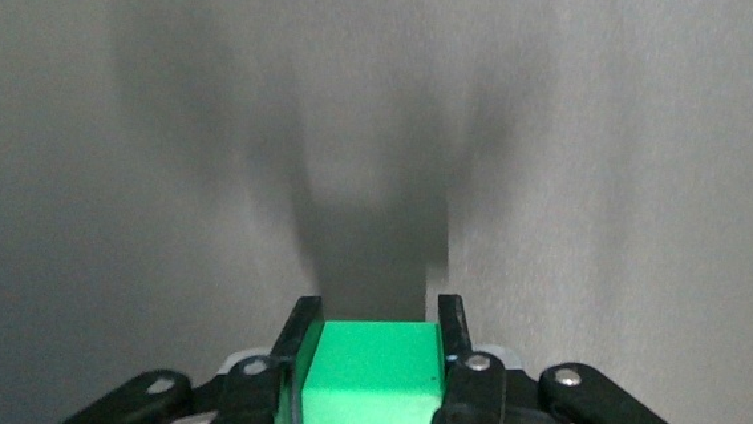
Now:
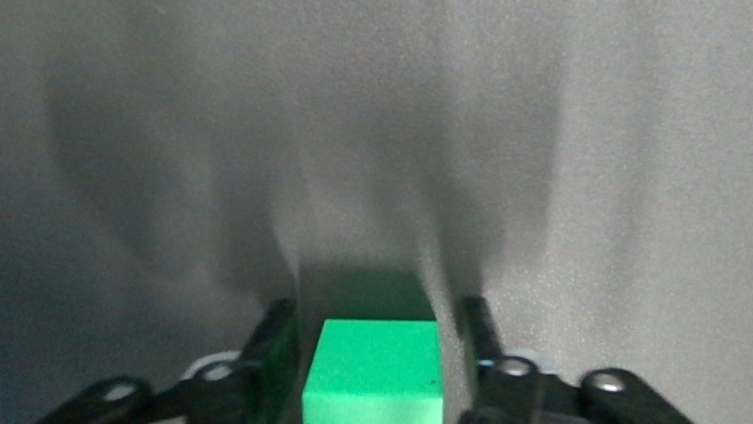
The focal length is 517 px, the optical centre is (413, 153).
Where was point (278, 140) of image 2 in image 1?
[264, 327]
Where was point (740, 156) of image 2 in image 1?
[636, 348]
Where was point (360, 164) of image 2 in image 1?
hidden
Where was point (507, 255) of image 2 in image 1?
hidden
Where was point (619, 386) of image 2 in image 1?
on the gripper
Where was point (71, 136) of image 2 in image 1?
[108, 320]
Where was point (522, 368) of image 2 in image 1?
on the gripper
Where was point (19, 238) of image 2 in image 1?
[68, 393]
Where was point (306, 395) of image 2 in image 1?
moved
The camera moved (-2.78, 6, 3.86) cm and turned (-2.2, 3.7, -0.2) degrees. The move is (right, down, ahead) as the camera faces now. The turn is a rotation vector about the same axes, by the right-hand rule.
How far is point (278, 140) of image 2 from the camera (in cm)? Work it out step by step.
In image 1: (264, 327)
Lens distortion: small
Corrected for the turn = (264, 327) rotated by (2.2, -3.7, 0.2) degrees = (229, 308)
Parallax in y = 308 - 140 = 168 px
Pixels from centre = 308 - 153 = 155 px
Depth = (focal length * move down - pixels from centre * move ahead) / parallax = (517 * 6 - 155 * 3.86) / 168 = (3102 - 598.3) / 168 = 2503.7 / 168 = 14.9 cm
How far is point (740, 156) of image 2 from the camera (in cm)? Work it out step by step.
In image 1: (636, 348)
Lens distortion: small
Corrected for the turn = (636, 348) rotated by (2.2, -3.7, 0.2) degrees = (594, 322)
Parallax in y = 322 - 156 = 166 px
Pixels from centre = 322 - 153 = 169 px
Depth = (focal length * move down - pixels from centre * move ahead) / parallax = (517 * 6 - 169 * 3.86) / 166 = (3102 - 652.34) / 166 = 2449.66 / 166 = 14.8 cm
